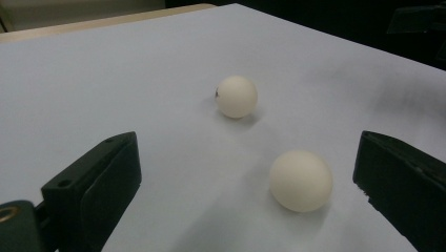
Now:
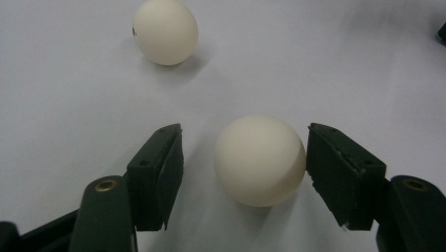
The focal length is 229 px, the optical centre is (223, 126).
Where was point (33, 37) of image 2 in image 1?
[147, 93]
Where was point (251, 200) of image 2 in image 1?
[295, 204]
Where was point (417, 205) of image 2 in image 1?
on the gripper
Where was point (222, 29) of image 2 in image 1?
[270, 98]
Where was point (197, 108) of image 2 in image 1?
[253, 148]
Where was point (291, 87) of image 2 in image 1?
[322, 141]
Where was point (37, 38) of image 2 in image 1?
[149, 94]
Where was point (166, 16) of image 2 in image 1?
[240, 86]
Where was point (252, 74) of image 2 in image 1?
[293, 129]
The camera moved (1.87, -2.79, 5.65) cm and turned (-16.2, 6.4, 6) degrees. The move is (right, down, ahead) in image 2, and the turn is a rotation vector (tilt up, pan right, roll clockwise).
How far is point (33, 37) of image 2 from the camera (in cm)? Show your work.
In image 1: (147, 93)
Lens distortion: small
Corrected for the turn = (147, 93) rotated by (16.2, -6.4, -6) degrees = (102, 30)
Parallax in x = 102 - 33 = 69 px
Pixels from centre = 102 - 223 = -121 px
Depth = (focal length * move right - pixels from centre * move ahead) / parallax = (229 * 1.87 - (-121) * 5.65) / 69 = (428.23 - (-683.65)) / 69 = 1111.88 / 69 = 16.1 cm
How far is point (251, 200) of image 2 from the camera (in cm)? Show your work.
In image 1: (295, 204)
Lens distortion: small
Corrected for the turn = (295, 204) rotated by (16.2, -6.4, -6) degrees = (269, 129)
Parallax in y = 129 - 200 = -71 px
Pixels from centre = 129 - 126 = 3 px
Depth = (focal length * move down - pixels from centre * move ahead) / parallax = (229 * (-2.79) - 3 * 5.65) / (-71) = (-638.91 - 16.95) / (-71) = -655.86 / (-71) = 9.2 cm
